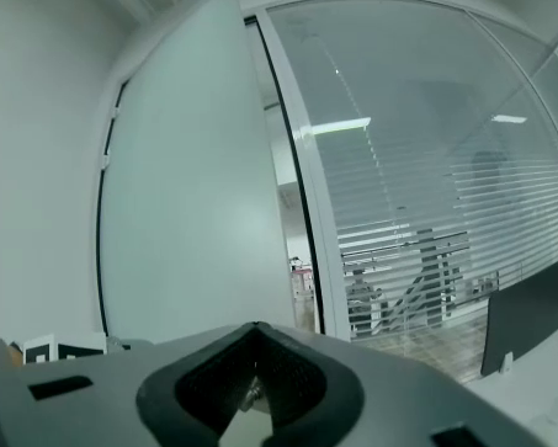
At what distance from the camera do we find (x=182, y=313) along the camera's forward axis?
1.562ft

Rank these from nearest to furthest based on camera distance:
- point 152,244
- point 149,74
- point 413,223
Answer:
1. point 413,223
2. point 152,244
3. point 149,74

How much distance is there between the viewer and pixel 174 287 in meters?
0.493

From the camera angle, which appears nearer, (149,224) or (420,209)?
(420,209)

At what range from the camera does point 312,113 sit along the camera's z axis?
477 mm

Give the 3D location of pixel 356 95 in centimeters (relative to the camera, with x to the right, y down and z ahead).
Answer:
(22.9, -36.8, 46.6)

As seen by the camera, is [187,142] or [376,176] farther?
[187,142]

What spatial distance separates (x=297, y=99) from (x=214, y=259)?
0.516m

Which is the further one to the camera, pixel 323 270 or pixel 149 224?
pixel 149 224

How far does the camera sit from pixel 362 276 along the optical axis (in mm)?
403

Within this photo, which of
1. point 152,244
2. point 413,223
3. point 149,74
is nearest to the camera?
point 413,223

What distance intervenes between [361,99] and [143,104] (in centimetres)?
91.4

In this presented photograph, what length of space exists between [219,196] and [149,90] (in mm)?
748

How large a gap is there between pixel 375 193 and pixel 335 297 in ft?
0.845

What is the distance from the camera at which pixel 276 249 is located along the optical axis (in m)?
0.458

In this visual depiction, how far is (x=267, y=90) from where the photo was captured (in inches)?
20.98

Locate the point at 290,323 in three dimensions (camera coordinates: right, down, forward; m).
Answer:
(0.030, 0.241, 0.417)

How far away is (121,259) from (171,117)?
58.3cm

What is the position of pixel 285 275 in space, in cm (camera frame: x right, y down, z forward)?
(1.6, 12.6, 44.5)

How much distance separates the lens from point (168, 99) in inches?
24.54

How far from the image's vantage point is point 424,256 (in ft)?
1.256

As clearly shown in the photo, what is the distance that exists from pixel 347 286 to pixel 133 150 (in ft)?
2.990

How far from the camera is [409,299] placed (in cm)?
37.5
